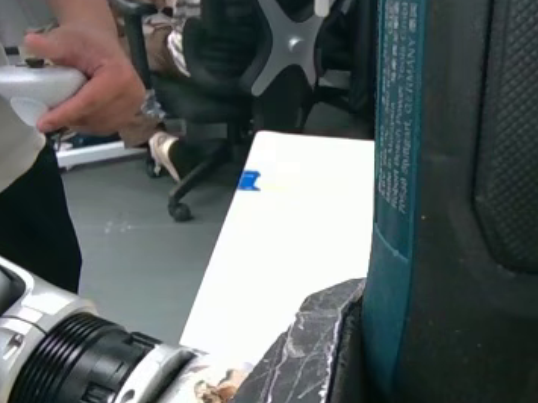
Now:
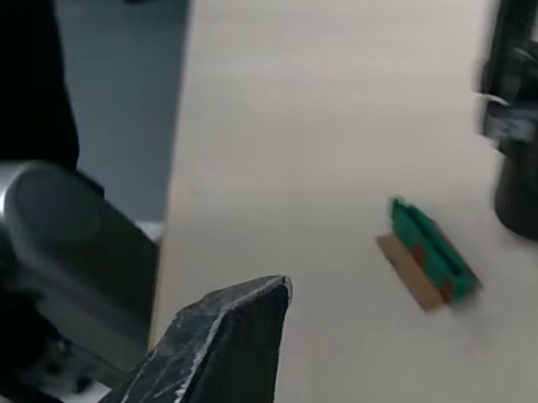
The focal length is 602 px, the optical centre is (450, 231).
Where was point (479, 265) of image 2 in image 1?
out of view
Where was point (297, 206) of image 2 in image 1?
out of view
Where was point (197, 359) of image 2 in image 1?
on the gripper
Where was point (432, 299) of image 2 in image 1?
out of view
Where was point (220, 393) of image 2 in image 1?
on the gripper
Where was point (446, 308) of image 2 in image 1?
out of view
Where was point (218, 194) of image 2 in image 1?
out of view
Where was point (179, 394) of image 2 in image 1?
on the gripper
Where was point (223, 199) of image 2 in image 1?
out of view
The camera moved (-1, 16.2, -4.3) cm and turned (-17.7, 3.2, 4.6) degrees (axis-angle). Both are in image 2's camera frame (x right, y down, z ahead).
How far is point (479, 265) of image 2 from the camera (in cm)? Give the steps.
In image 1: out of view, so can't triangulate
Depth: about 22.8 cm
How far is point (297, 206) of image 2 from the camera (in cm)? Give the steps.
In image 1: out of view, so can't triangulate
Depth: about 24.4 cm
